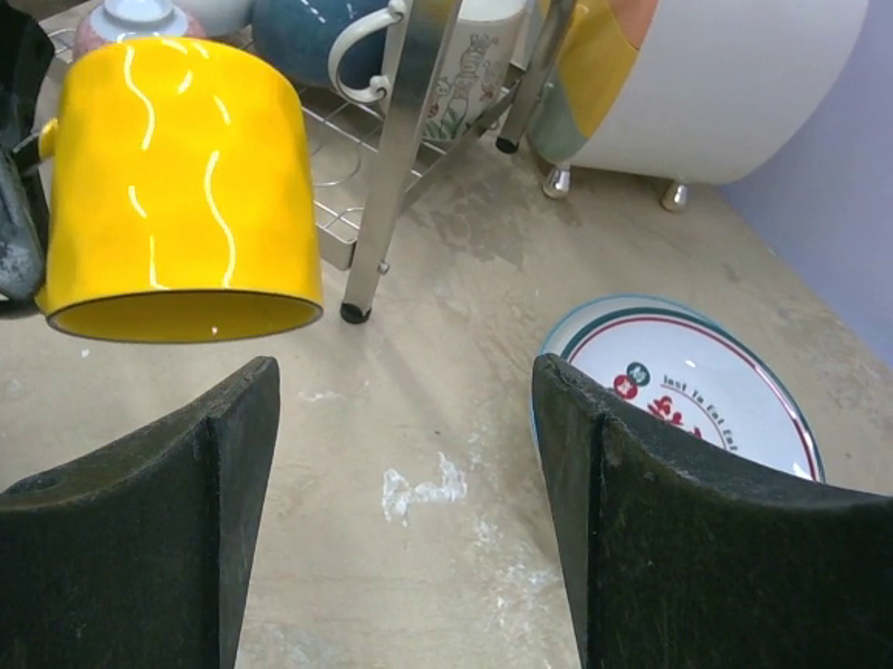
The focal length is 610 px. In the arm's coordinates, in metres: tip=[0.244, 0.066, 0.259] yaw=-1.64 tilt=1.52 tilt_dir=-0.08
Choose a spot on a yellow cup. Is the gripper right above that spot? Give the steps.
Yellow cup: pixel (183, 203)
Where the gripper would land: (330, 585)
Gap right in the picture ~ -0.064 m
Gap up in the picture ~ 0.049 m
Picture right, in the arm's axes = (cos(yaw), sin(yaw)) = (cos(-1.64), sin(-1.64)) = (-0.069, -0.998)
Picture up, in the arm's axes = (-sin(yaw), cos(yaw)) = (0.998, -0.069)
Move = gap right * picture right + gap up * picture up = -0.064 * (-0.069, -0.998) + 0.049 * (0.998, -0.069) = (0.053, 0.060) m
Goal = tip + move = (0.244, 0.066) + (0.053, 0.060) = (0.297, 0.126) m
Distance to move = sqrt(0.053**2 + 0.060**2) = 0.080 m
Lined up (within 0.02 m)? 0.080 >= 0.02, so no
